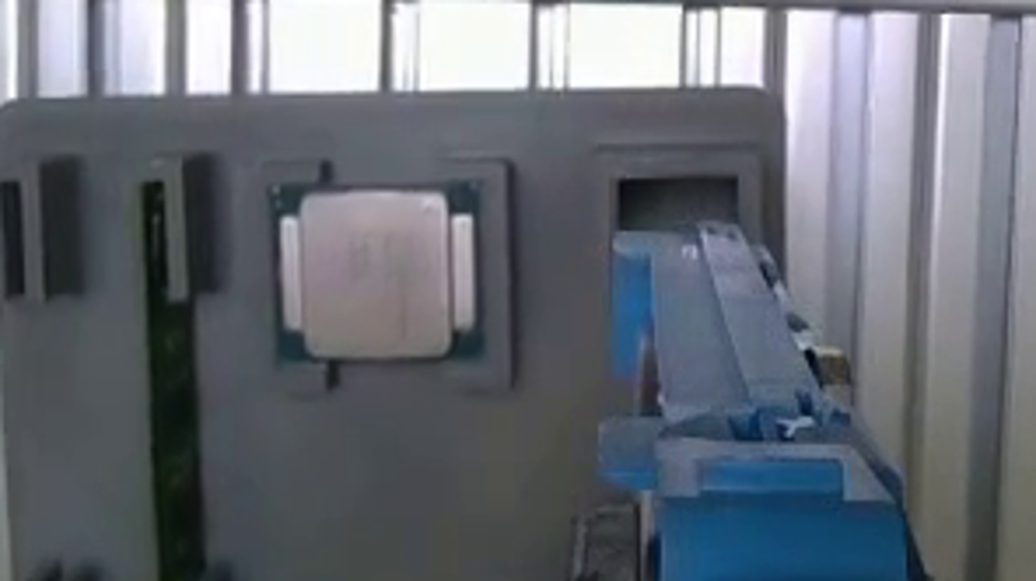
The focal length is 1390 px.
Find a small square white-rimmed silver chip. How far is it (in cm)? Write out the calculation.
Pixel: (365, 250)
Edge pixels: (369, 190), (369, 358)
Apparent span = 358 − 190 = 168 px
Physical span ≈ 4.2 cm
Distance from the camera = focal length × physical span ÷ apparent span = 1390 × 4.2 ÷ 168 = 34.8 cm
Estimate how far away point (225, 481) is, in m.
0.362
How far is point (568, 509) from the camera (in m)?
0.363
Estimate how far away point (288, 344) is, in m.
0.351
